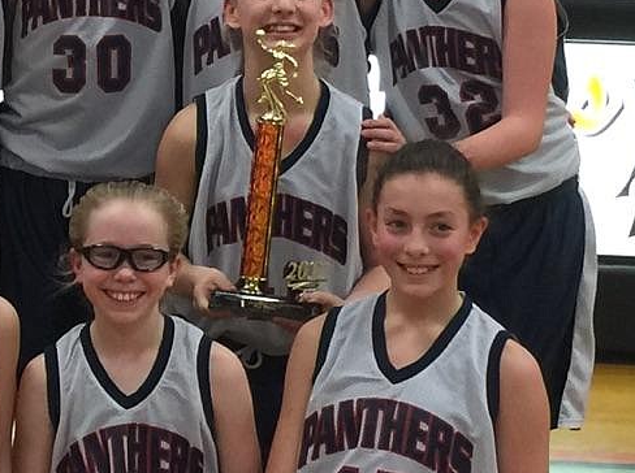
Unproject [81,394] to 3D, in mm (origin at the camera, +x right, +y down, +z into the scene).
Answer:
(-325, 218, 2583)

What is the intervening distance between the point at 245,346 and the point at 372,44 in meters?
0.52

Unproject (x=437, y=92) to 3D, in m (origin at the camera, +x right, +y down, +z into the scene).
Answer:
(0.18, -0.21, 2.83)

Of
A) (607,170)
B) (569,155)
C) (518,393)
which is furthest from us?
(607,170)

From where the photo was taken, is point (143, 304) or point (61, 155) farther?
point (61, 155)

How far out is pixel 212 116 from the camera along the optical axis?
2.74 metres

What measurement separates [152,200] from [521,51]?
609 mm

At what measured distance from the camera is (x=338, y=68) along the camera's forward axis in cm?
292

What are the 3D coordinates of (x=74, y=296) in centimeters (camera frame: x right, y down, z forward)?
(-41, 10, 315)

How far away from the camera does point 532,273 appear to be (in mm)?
2869

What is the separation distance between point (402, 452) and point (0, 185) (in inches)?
37.9

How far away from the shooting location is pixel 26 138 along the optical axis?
3.04 meters

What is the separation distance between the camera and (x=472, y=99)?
9.24 feet

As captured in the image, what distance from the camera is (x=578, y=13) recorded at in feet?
17.1

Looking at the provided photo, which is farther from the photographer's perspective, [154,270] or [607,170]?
[607,170]

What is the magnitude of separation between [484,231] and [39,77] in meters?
0.78

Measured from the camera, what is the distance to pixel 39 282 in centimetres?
313

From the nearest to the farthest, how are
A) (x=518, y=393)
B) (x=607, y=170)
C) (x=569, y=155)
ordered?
(x=518, y=393) → (x=569, y=155) → (x=607, y=170)

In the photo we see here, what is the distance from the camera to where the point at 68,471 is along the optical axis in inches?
102

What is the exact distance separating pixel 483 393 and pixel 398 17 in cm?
66

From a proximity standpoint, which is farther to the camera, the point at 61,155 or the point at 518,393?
the point at 61,155

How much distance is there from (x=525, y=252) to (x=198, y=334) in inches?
21.6

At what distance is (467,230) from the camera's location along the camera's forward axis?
2.48 meters
